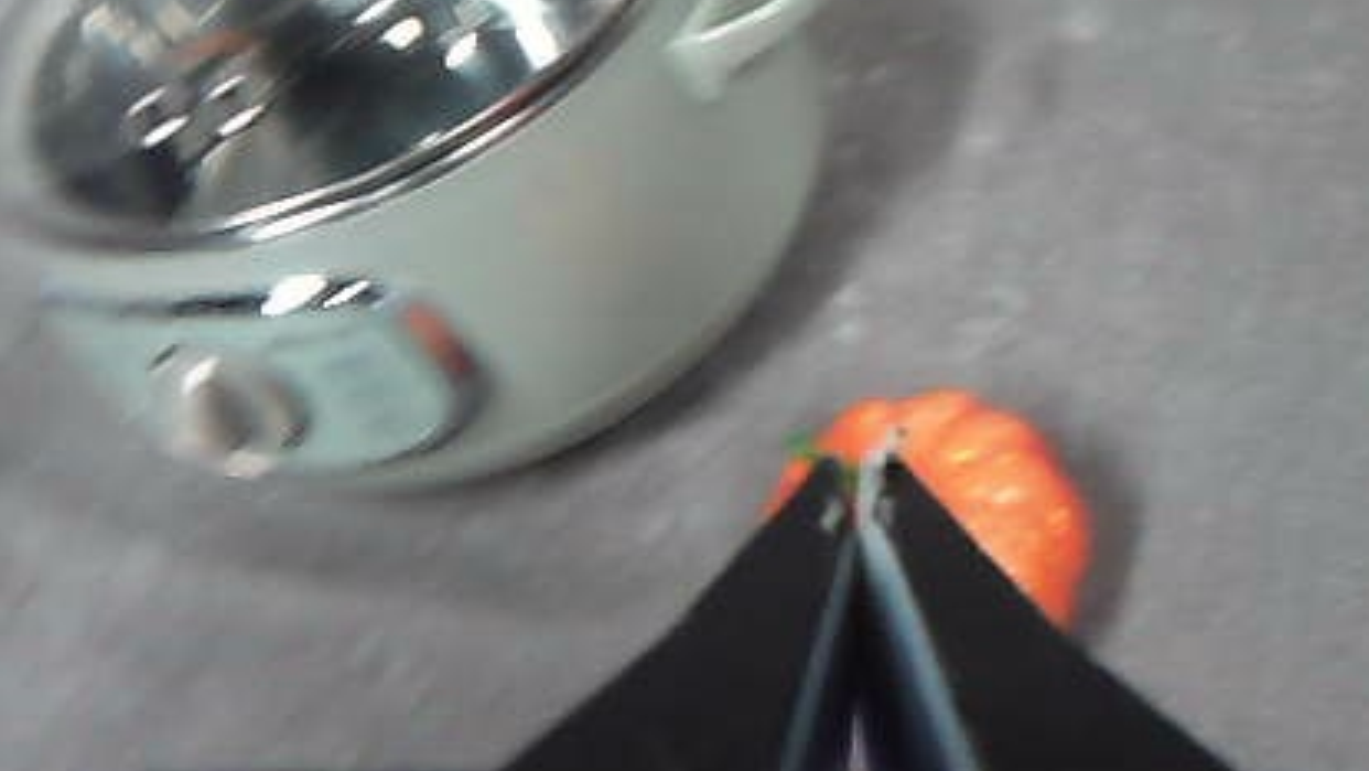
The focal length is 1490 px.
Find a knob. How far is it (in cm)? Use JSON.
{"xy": [226, 411], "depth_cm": 39.2}
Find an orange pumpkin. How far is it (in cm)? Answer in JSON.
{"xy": [983, 458], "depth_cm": 36.9}
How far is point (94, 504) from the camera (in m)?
0.50
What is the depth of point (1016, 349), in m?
0.45
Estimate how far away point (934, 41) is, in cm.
55.4
